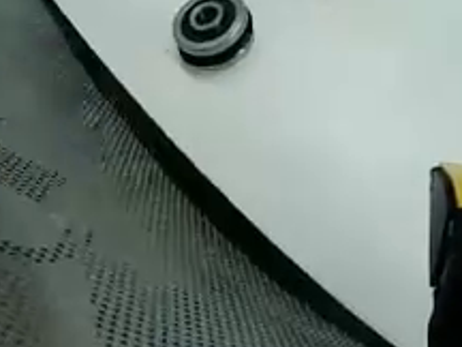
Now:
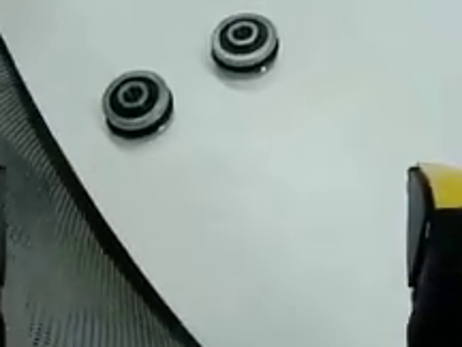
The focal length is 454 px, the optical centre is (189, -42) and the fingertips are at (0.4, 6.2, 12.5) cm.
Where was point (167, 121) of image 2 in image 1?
[247, 42]
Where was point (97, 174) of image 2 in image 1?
[173, 111]
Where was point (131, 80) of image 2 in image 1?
[203, 1]
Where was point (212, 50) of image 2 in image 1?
out of view
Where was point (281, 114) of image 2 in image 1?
[370, 14]
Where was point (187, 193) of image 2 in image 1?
[281, 116]
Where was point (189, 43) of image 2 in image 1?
out of view
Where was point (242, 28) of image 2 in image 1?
out of view
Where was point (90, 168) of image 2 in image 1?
[164, 105]
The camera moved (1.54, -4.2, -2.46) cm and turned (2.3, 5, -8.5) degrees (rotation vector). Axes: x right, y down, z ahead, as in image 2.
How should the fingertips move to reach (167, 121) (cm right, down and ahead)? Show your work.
Same point in image 1: (247, 42)
Lens distortion: too large to triangulate
Depth by eye ≈ 26.5 cm
Right of the camera ≈ -1.3 cm
Down from the camera ≈ 10.0 cm
From the fingertips = (right, down, depth) - fingertips = (-1.3, 10.0, 26.5) - (0.4, 6.2, 12.5) = (-1.7, 3.8, 14.0) cm
Between the fingers? no
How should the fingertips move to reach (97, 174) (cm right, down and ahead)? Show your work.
Same point in image 1: (173, 111)
Lens distortion: too large to triangulate
Depth by eye ≈ 24.3 cm
Right of the camera ≈ -5.5 cm
Down from the camera ≈ 12.8 cm
From the fingertips = (right, down, depth) - fingertips = (-5.5, 12.8, 24.3) - (0.4, 6.2, 12.5) = (-5.9, 6.6, 11.8) cm
Between the fingers? no
